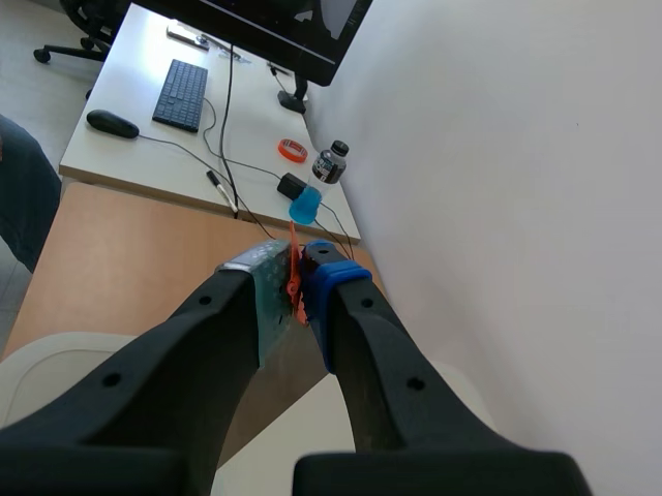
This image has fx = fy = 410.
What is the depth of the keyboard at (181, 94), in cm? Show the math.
Physical size ~ 10.6 cm
Endpoints: (162, 89), (201, 101)
Apparent size = sqrt((201 - 162)**2 + (101 - 89)**2) = 41 px
Depth = focal length * physical size / apparent size = 410 * 10.6 / 41 = 106.0 cm
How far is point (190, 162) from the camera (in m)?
0.953
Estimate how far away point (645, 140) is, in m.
0.551
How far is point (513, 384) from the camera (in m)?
0.660
